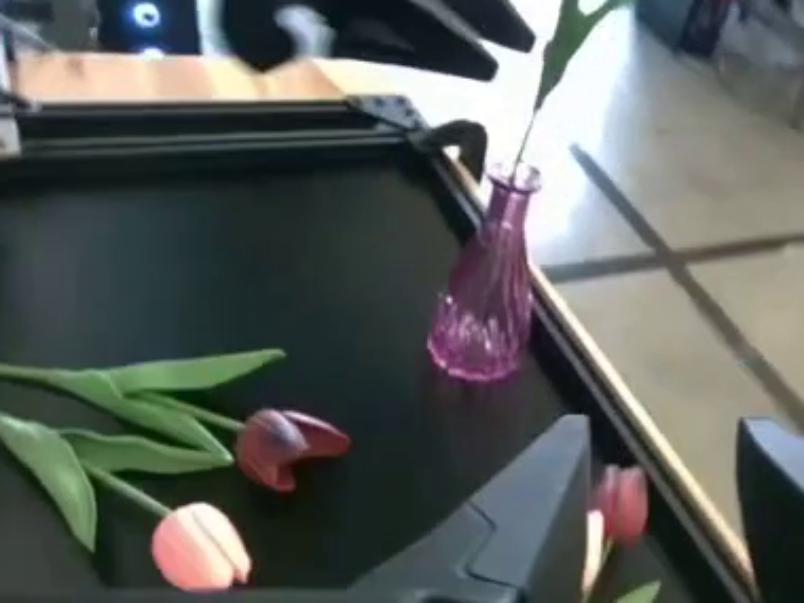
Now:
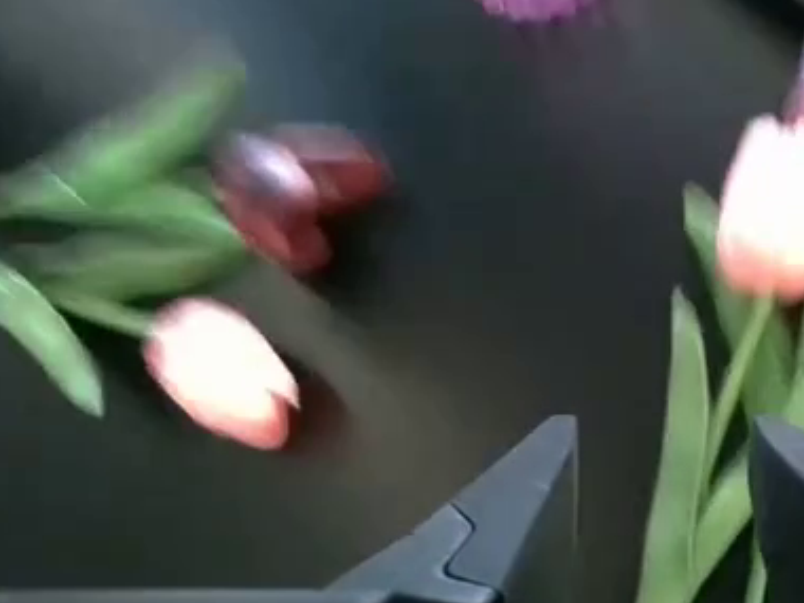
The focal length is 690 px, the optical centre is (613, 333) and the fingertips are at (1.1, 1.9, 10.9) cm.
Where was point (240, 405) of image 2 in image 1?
[209, 569]
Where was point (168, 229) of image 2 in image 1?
[183, 432]
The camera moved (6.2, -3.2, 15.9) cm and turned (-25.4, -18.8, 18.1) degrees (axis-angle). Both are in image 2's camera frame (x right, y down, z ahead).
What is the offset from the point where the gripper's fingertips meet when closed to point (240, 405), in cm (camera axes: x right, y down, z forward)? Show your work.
Same point in image 1: (209, 569)
Lens distortion: small
Without the rotation = (209, 569) rotated by (25.4, 18.8, -18.1) degrees = (519, 310)
Disparity in x = 519 - 240 = 279 px
Pixels from centre = 519 - 613 = -94 px
Depth = (focal length * move right - pixels from centre * move ahead) / disparity = (690 * 6.2 - (-94) * 15.9) / 279 = (4278 - (-1494.6)) / 279 = 5772.6 / 279 = 20.7 cm
Right of the camera = (x - centre x) * depth / focal length = (240 - 613) * 20.7 / 690 = -11.2 cm
Down from the camera = (y - centre y) * depth / focal length = (405 - 333) * 20.7 / 690 = 2.2 cm
Offset = (right, down, depth) - fingertips = (-11.2, 2.2, 20.7) - (1.1, 1.9, 10.9) = (-12.3, 0.3, 9.8) cm
Between the fingers? no
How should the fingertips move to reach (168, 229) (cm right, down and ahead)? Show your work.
Same point in image 1: (183, 432)
Lens distortion: small
Without the rotation = (183, 432) rotated by (25.4, 18.8, -18.1) degrees = (450, 211)
Disparity in x = 450 - 168 = 282 px
Pixels from centre = 450 - 613 = -163 px
Depth = (focal length * move right - pixels from centre * move ahead) / disparity = (690 * 6.2 - (-163) * 15.9) / 282 = (4278 - (-2591.7)) / 282 = 6869.7 / 282 = 24.4 cm
Right of the camera ≈ -16.0 cm
Down from the camera ≈ -3.7 cm
Offset = (right, down, depth) - fingertips = (-16.0, -3.7, 24.4) - (1.1, 1.9, 10.9) = (-17.1, -5.6, 13.5) cm
Between the fingers? no
